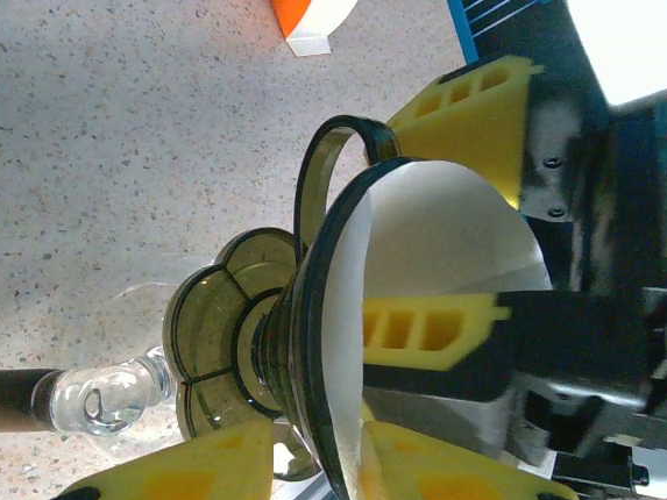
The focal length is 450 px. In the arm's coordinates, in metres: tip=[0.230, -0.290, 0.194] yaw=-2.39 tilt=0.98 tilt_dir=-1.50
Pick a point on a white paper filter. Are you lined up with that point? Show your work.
White paper filter: at (425, 218)
Going straight down, the gripper lands at: (316, 444)
Gap right in the image ≈ 0.035 m
Gap up in the image ≈ 0.056 m
Image right, in the arm's axes = (cos(yaw), sin(yaw)) = (cos(-2.39), sin(-2.39)) = (-0.731, -0.683)
Image up, in the arm's axes = (-sin(yaw), cos(yaw)) = (0.683, -0.731)
Move = gap right · image right + gap up · image up = 0.035 · (-0.731, -0.683) + 0.056 · (0.683, -0.731) = (0.013, -0.065) m
Goal = tip + move = (0.230, -0.290) + (0.013, -0.065) = (0.243, -0.355) m
Length of the move = √(0.013² + (-0.065)²) = 0.066 m
Lined up (within 0.02 m)? 0.066 ≥ 0.02, so no
